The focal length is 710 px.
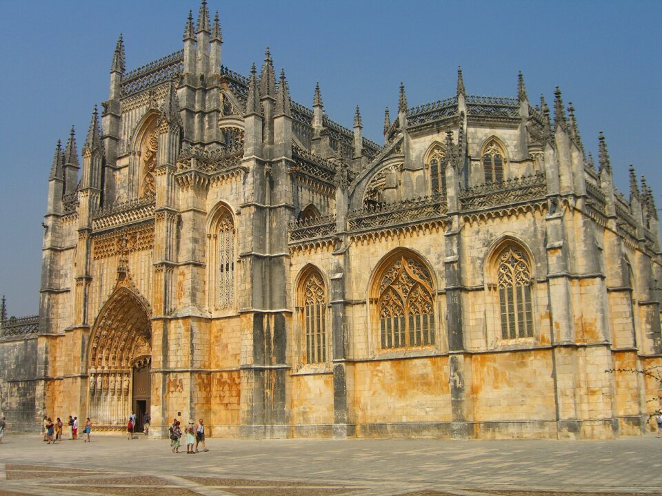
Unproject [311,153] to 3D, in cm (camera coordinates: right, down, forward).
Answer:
(-112, -535, 4016)

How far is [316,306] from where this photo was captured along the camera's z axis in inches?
1355

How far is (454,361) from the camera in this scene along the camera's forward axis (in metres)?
28.4

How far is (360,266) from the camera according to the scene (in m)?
32.8

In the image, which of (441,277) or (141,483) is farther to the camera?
(441,277)

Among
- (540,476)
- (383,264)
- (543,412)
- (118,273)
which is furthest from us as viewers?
(118,273)

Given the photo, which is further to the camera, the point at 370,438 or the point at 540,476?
the point at 370,438

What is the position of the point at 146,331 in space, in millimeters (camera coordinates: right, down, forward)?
(-10668, 4845, 40875)

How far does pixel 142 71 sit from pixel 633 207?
3041cm

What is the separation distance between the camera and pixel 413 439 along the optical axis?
29.2 metres

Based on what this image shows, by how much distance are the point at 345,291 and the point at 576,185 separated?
36.2 feet

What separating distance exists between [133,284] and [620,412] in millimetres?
25529

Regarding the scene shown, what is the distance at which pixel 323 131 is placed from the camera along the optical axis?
4578 centimetres

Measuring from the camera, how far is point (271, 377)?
33.7 metres

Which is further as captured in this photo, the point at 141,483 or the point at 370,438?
the point at 370,438

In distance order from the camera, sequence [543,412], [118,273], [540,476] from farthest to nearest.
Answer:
[118,273]
[543,412]
[540,476]

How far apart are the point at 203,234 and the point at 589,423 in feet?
69.2

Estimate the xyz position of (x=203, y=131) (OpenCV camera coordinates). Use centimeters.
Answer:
(-731, -664, 4041)

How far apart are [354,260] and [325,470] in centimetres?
1555

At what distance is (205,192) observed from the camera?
37750 mm

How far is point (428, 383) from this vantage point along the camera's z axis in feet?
98.1

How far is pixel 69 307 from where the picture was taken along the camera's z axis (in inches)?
1689

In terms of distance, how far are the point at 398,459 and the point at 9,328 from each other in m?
36.6
